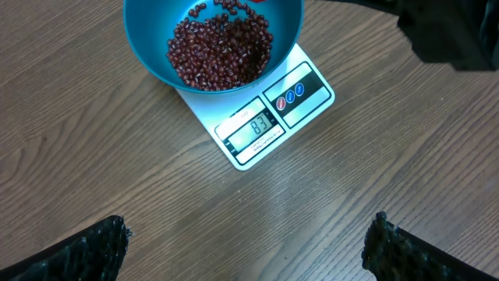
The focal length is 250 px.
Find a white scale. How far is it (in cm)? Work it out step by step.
Position in the image: (250, 118)
Opposite edges: (208, 132), (308, 57)
Size in the image = √((308 - 208)² + (132 - 57)²) = 125 px
Real size ≈ 15.2 cm
Depth = focal length · real size / size in the image = 250 · 15.2 / 125 = 30.4 cm
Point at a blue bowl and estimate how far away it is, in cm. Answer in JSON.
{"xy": [151, 16], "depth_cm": 26.6}
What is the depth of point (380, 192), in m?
0.311
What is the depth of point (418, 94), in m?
0.326
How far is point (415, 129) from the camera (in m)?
0.321
